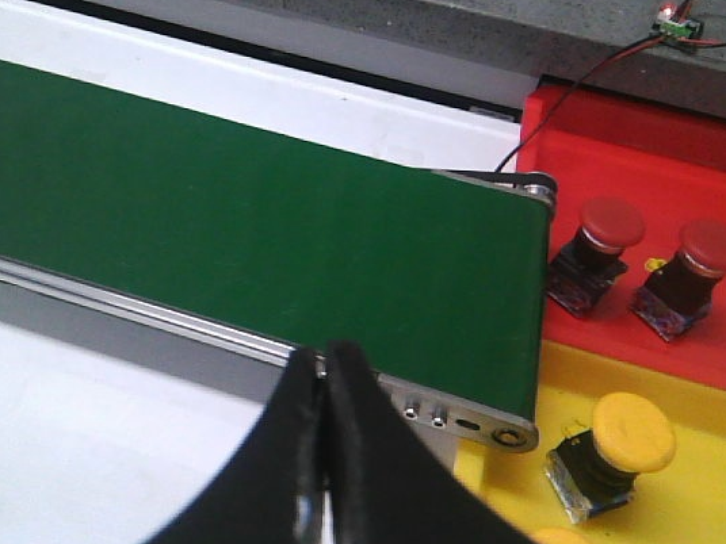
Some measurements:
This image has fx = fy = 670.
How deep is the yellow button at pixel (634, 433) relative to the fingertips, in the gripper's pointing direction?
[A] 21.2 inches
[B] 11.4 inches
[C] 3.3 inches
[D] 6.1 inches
[D] 6.1 inches
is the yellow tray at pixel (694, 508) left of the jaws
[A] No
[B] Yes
[A] No
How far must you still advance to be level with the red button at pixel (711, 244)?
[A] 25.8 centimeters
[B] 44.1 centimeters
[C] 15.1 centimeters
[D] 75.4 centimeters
[A] 25.8 centimeters
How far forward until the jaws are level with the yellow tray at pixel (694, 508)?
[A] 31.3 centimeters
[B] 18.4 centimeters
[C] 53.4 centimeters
[B] 18.4 centimeters
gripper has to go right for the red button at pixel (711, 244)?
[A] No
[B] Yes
[B] Yes
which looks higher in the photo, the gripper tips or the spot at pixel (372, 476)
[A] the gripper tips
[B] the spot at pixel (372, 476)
[A] the gripper tips
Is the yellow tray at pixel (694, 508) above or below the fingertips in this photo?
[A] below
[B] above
[A] below
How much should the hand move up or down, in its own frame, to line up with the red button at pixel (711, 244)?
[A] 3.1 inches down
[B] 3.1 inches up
[A] 3.1 inches down
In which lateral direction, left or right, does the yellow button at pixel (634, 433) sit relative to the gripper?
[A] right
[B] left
[A] right
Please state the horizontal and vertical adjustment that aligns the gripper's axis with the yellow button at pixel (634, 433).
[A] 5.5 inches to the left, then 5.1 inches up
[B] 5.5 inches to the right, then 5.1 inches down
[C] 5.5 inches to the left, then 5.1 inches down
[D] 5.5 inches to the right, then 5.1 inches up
[B] 5.5 inches to the right, then 5.1 inches down
